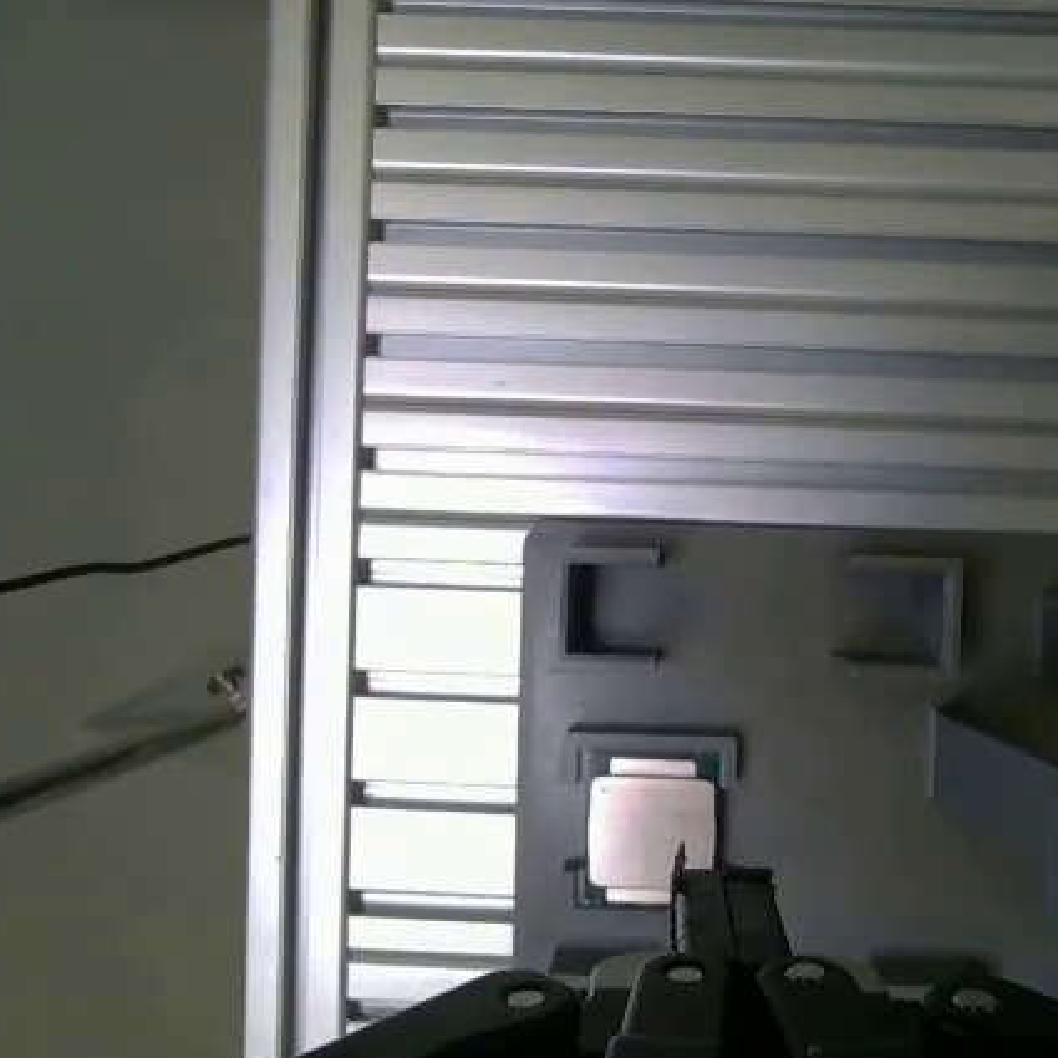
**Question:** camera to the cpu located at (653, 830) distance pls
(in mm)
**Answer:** 328 mm.

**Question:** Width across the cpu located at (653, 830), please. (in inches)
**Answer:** 1.7 in.

